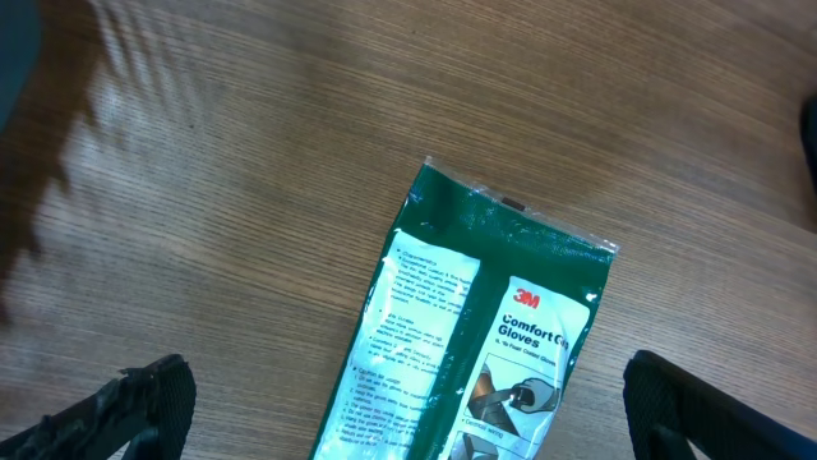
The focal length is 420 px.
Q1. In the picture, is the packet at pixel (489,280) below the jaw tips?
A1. No.

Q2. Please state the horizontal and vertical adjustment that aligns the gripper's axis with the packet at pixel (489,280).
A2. To line the gripper up with the packet at pixel (489,280) in its own frame, it should move 0.047 m right and 0.058 m down.

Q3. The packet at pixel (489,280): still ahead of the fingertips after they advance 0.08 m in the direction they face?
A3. yes

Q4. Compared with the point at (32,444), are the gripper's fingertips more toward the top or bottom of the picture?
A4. The gripper's fingertips are nearer the top of the picture than the point at (32,444).

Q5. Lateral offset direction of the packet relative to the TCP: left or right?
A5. To grasp the packet, the jaws have to slide right.

